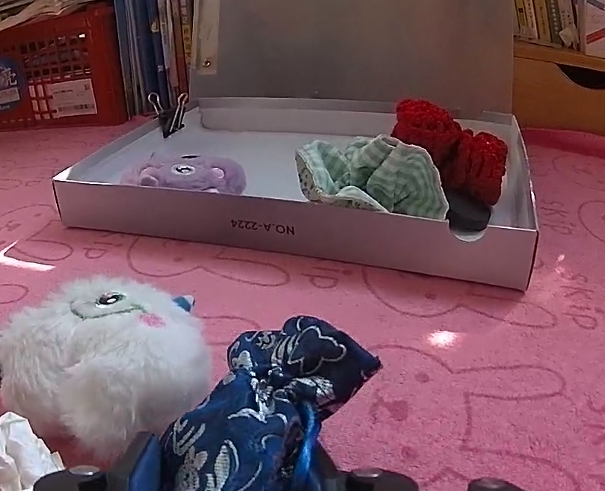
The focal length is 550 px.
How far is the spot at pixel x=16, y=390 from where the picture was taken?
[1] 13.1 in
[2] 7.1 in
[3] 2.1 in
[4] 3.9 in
[2] 7.1 in
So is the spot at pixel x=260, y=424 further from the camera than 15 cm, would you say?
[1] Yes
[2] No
[2] No
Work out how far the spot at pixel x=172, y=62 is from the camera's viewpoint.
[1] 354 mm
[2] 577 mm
[2] 577 mm
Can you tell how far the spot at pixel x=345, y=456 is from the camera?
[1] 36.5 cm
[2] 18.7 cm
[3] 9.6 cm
[2] 18.7 cm
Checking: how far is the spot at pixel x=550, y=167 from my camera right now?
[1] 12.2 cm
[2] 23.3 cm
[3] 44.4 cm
[3] 44.4 cm
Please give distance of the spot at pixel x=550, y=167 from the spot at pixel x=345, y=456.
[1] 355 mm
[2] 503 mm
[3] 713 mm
[1] 355 mm
